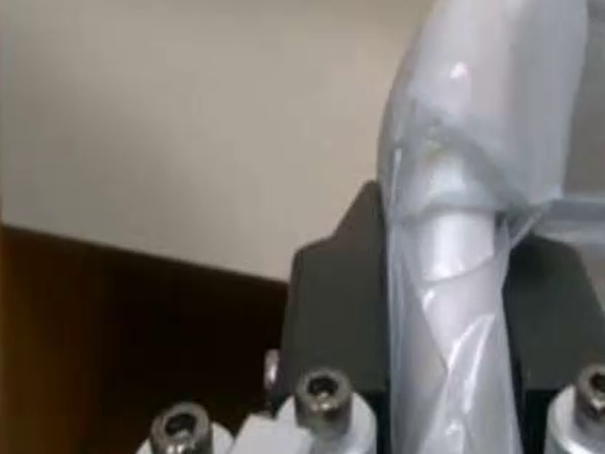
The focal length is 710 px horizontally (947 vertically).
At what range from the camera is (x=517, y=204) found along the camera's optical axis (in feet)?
0.374

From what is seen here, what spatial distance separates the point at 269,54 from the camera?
1.001 ft

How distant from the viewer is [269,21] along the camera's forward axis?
300 millimetres

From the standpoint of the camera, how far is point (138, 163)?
0.327 meters

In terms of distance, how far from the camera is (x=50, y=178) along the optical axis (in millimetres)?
333

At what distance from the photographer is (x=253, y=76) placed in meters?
0.309

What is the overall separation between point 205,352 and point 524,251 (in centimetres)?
56.0

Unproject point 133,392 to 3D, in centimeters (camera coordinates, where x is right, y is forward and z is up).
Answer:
(-14.0, 60.9, -10.3)

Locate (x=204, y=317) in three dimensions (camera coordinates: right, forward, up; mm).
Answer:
(-92, 692, -65)

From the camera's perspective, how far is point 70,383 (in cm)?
49.2

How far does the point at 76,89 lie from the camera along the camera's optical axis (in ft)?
1.043

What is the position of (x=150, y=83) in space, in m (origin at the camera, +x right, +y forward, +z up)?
(-0.065, 0.314, 0.047)

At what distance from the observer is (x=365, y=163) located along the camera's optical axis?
0.318 meters
